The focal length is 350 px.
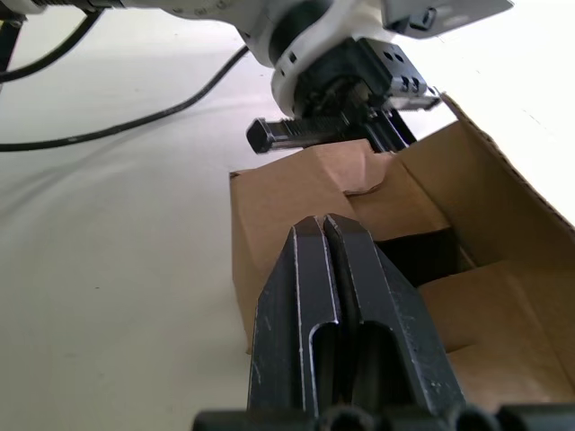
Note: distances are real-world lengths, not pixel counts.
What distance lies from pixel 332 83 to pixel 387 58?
0.99 inches

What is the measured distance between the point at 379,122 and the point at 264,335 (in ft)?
0.406

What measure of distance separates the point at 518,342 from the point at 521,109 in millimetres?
247

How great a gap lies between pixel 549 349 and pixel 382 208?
0.181ft

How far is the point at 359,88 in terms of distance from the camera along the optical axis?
157 millimetres

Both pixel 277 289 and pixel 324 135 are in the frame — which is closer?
pixel 277 289

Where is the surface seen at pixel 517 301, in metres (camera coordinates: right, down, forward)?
(0.055, 0.021, 0.086)

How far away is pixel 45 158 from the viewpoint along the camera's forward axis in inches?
8.21

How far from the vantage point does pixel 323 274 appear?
6.8 cm

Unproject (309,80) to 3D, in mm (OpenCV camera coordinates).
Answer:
(9, -62, 162)

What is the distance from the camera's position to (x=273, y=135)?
136 millimetres

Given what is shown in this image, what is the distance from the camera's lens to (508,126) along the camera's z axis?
0.252 m

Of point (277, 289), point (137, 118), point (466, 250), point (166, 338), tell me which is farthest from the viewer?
point (137, 118)

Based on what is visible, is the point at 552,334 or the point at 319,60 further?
the point at 319,60

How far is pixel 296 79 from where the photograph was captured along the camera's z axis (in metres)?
0.167

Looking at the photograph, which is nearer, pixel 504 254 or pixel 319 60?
pixel 504 254

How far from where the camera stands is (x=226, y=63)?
0.874 feet

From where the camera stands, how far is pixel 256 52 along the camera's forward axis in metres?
0.195

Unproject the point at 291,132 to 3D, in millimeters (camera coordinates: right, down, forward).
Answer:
(1, -33, 142)

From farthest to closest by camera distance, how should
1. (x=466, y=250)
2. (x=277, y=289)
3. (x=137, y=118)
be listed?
(x=137, y=118)
(x=466, y=250)
(x=277, y=289)

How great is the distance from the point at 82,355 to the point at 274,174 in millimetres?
103

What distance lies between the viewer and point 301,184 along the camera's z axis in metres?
0.118
